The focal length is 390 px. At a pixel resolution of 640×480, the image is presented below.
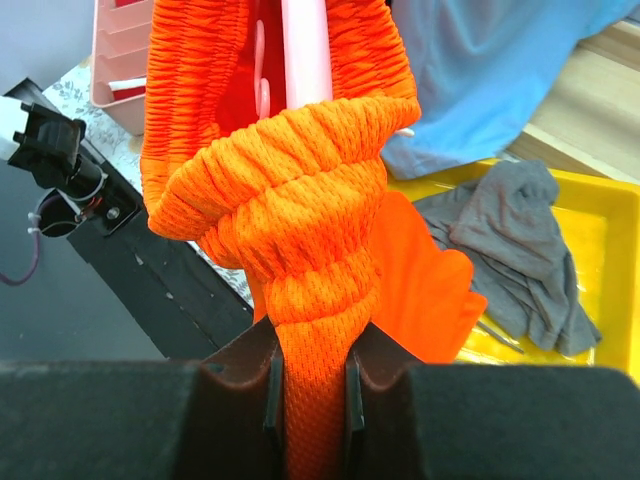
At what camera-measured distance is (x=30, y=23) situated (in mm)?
691

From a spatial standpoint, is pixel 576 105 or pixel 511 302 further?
pixel 576 105

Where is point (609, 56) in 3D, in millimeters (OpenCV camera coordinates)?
(425, -276, 571)

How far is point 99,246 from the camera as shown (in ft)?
1.912

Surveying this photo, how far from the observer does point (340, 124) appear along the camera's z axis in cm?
8.6

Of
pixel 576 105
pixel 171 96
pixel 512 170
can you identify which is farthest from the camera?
pixel 576 105

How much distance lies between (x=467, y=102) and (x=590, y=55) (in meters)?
0.253

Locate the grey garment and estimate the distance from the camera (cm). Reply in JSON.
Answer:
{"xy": [520, 240], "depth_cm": 41.4}

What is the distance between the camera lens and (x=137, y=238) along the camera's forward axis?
57.9cm

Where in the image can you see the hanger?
(306, 50)

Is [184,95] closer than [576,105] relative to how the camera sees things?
Yes

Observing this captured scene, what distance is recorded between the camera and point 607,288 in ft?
1.449

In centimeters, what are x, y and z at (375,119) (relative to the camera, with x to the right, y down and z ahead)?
(1.3, -2.9, 9.2)

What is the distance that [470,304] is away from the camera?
41.8 cm

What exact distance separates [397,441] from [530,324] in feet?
1.507

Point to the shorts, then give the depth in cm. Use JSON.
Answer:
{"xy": [300, 200], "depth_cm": 8.2}

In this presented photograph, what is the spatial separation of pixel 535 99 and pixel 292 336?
528mm

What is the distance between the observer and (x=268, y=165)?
0.083 metres

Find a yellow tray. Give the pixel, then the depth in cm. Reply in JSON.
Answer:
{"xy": [616, 229], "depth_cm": 45.8}

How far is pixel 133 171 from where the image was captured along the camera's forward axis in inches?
24.64

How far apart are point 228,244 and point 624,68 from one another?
2.318ft
